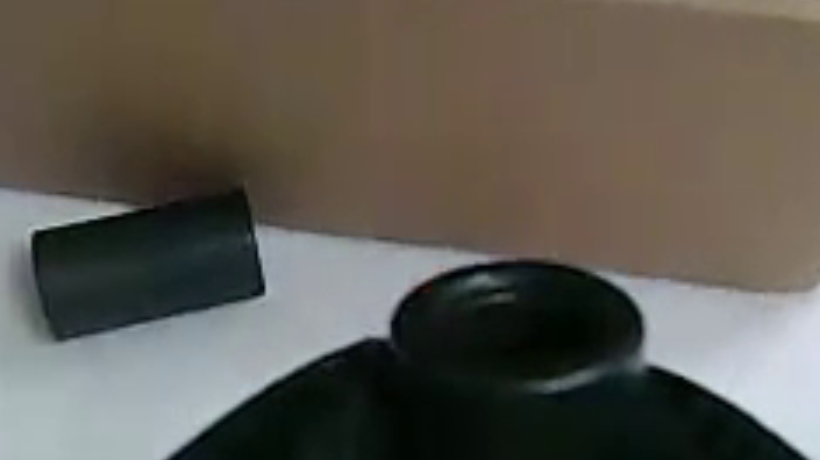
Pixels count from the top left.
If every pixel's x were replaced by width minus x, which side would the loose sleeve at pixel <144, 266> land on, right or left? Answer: right
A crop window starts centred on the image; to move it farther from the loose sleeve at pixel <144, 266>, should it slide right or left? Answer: right
